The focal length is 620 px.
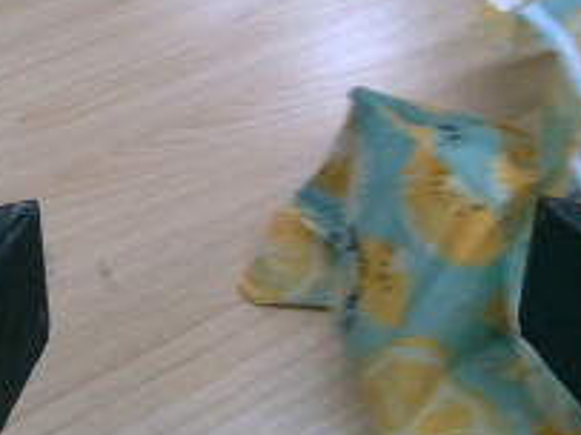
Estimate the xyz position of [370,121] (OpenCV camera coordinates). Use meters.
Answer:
(0.025, -0.031, 0.200)

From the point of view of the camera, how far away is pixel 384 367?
0.172 m

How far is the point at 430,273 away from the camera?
169 millimetres

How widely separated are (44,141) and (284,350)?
16.5 centimetres

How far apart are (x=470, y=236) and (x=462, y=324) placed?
0.023 metres

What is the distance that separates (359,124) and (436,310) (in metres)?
0.068

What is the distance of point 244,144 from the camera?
288 mm

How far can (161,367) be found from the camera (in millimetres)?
216

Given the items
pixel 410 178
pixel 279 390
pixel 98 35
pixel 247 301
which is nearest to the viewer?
pixel 410 178

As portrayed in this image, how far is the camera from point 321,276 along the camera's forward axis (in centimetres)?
23.0

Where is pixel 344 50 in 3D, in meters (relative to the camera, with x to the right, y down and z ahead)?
(0.028, -0.089, 0.332)

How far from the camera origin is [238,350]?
21.9cm

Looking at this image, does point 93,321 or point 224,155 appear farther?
point 224,155

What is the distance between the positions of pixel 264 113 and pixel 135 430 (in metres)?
0.161

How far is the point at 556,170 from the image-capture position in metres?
0.177

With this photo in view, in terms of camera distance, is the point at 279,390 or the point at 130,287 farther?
the point at 130,287

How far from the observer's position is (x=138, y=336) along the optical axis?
22.4 centimetres

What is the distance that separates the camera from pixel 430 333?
0.168 m

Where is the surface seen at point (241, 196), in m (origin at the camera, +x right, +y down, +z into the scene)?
(-0.022, -0.009, 0.266)

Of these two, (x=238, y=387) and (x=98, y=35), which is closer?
(x=238, y=387)

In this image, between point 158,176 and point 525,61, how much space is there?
0.188m

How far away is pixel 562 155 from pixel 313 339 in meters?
0.099

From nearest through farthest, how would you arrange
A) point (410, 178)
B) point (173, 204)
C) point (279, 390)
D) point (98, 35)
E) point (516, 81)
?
point (410, 178), point (279, 390), point (173, 204), point (516, 81), point (98, 35)
